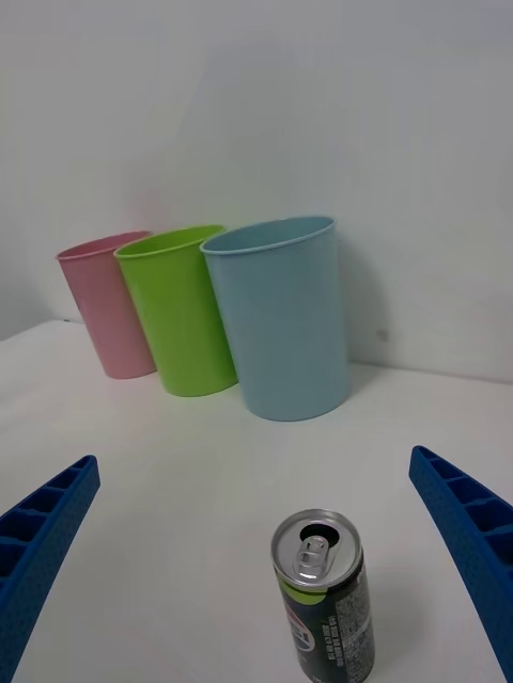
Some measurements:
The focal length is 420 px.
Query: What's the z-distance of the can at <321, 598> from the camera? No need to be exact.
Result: 0.22m.
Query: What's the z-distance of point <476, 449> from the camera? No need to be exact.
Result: 0.42m.
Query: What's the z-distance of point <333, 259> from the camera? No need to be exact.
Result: 0.47m.
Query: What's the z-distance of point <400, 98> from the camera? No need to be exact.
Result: 0.44m.
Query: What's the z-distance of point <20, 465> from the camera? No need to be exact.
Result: 0.55m.
